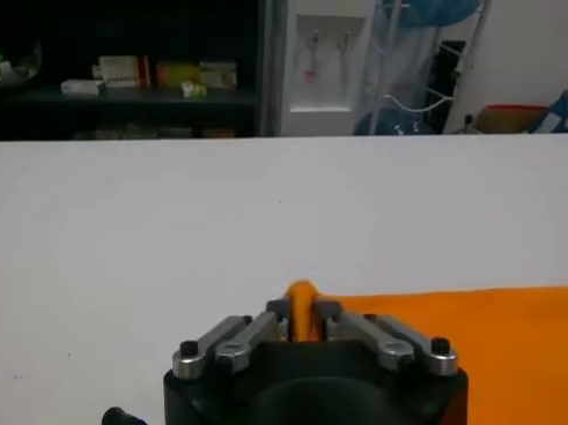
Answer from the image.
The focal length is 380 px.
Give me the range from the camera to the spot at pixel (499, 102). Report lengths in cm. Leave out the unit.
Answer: 197
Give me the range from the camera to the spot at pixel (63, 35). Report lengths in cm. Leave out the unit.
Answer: 145
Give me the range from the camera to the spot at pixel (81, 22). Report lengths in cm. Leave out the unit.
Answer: 144
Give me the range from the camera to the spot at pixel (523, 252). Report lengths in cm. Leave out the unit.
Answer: 29
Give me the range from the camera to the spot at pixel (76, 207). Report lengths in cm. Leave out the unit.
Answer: 29
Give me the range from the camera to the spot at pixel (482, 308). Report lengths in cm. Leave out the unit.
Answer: 26
